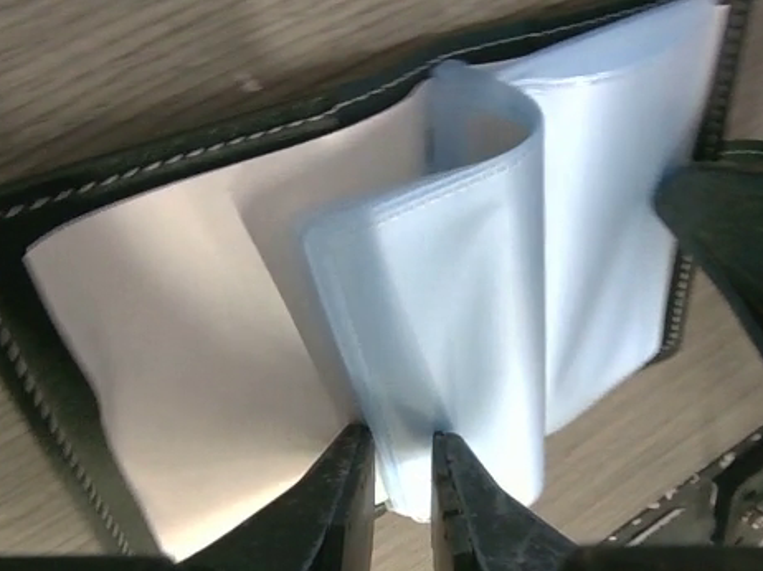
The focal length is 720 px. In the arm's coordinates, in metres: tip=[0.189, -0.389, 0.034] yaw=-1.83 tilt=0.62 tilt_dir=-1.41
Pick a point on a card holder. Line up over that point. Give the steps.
Card holder: at (131, 271)
Going straight down, the gripper lands at: (399, 439)
Error right in the picture ≈ -0.042 m
Error up in the picture ≈ 0.048 m
Picture right, in the arm's axes = (cos(yaw), sin(yaw)) = (cos(-1.83), sin(-1.83)) = (-0.256, -0.967)
Picture up, in the arm's axes = (-sin(yaw), cos(yaw)) = (0.967, -0.256)
Move = error right · picture right + error up · picture up = -0.042 · (-0.256, -0.967) + 0.048 · (0.967, -0.256) = (0.057, 0.028) m
Goal = tip + move = (0.189, -0.389) + (0.057, 0.028) = (0.246, -0.361) m
Length of the move = √(0.057² + 0.028²) = 0.064 m
Lined up before moving (within 0.02 m)? 0.064 ≥ 0.02, so no
